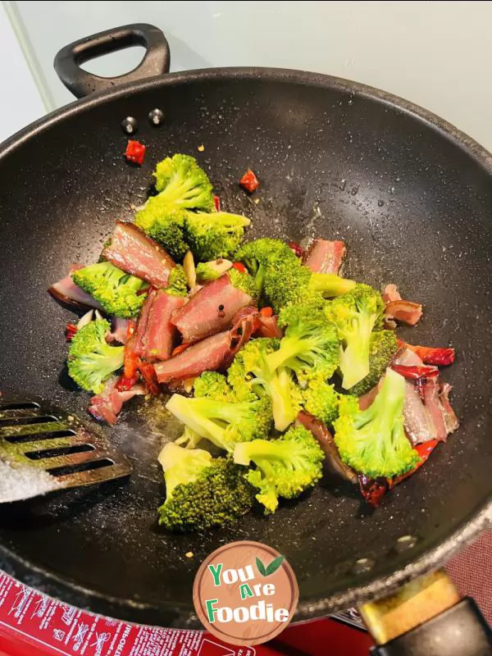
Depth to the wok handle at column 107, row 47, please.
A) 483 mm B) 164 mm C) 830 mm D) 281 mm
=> A)
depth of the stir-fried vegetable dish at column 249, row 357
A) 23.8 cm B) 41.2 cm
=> B)
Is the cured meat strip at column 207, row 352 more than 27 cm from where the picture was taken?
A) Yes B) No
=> A)
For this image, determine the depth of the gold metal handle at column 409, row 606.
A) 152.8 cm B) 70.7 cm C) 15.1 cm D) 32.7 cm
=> D)
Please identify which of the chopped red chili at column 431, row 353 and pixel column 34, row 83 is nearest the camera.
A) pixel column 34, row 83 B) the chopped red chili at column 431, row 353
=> B)
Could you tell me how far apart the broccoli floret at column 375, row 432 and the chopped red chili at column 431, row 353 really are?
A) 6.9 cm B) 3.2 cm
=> A)
